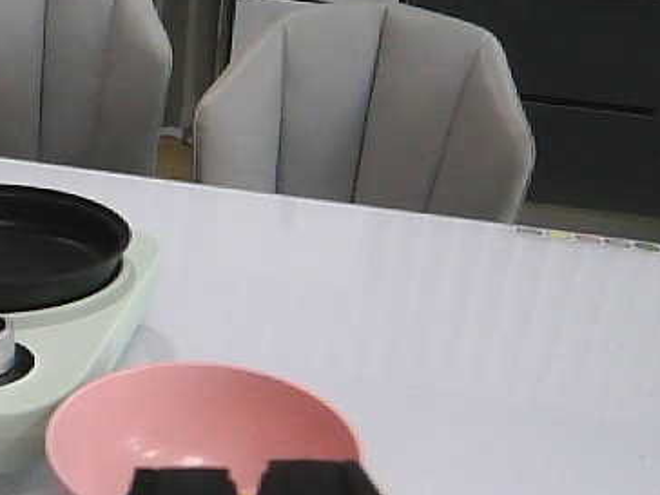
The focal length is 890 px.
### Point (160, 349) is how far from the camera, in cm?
around 56.0 centimetres

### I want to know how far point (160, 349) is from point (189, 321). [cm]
around 5.0 centimetres

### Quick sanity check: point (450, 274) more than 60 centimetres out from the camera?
yes

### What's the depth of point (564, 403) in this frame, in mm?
around 577 millimetres

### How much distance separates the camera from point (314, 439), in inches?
around 15.9 inches

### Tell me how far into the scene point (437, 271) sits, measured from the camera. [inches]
around 30.2 inches

